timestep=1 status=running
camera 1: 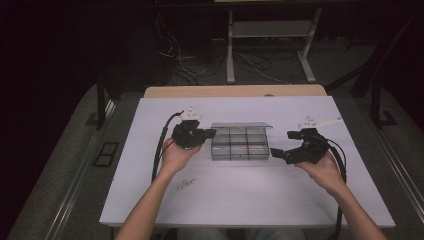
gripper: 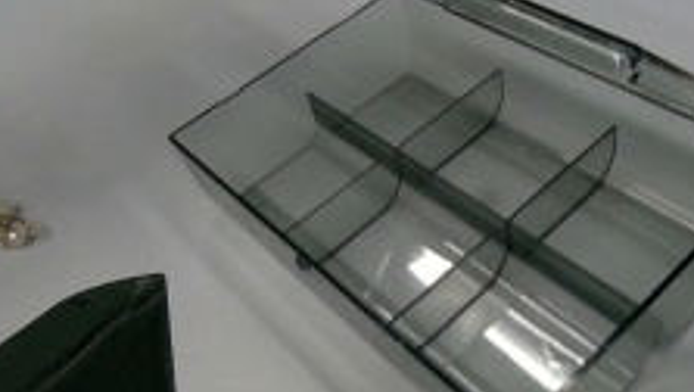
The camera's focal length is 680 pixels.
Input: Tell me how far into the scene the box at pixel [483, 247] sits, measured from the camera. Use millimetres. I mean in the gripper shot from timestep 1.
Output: 245
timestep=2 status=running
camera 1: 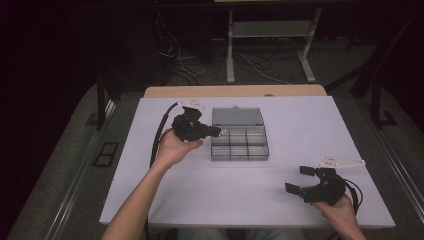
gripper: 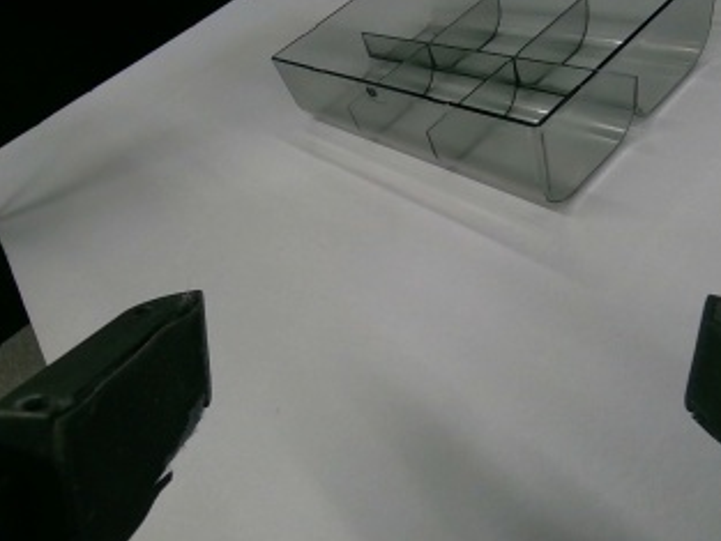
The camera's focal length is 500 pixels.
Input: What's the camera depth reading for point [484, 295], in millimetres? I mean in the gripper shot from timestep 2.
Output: 186
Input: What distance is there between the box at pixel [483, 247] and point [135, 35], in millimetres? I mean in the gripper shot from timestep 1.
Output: 280
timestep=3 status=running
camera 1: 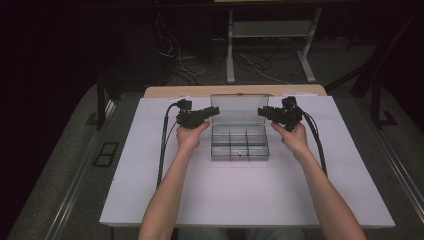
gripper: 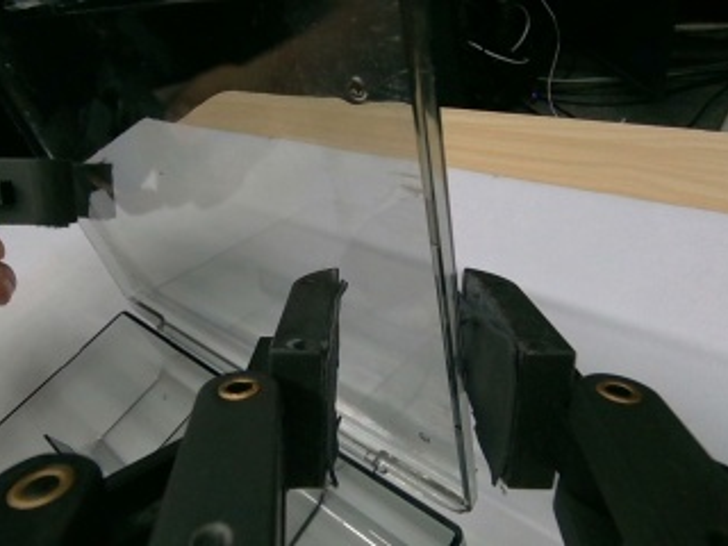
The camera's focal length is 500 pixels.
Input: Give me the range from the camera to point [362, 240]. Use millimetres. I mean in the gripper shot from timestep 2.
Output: 231
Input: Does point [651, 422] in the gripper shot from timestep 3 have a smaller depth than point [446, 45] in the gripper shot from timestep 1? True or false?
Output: True
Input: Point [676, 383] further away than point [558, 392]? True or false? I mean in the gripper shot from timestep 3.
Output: True
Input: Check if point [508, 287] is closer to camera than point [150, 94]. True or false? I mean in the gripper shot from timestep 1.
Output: True
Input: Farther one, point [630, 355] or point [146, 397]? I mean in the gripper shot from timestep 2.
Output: point [630, 355]
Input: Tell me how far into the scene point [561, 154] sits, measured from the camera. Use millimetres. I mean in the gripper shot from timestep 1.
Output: 273
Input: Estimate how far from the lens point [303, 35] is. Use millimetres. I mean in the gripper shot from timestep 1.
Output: 386
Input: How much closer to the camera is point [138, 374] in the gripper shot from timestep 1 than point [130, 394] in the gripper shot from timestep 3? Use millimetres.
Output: 164
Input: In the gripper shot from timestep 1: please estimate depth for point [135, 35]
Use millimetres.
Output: 430
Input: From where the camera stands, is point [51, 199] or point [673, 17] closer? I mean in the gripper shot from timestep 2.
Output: point [673, 17]
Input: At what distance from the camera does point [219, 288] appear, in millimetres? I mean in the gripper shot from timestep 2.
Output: 248
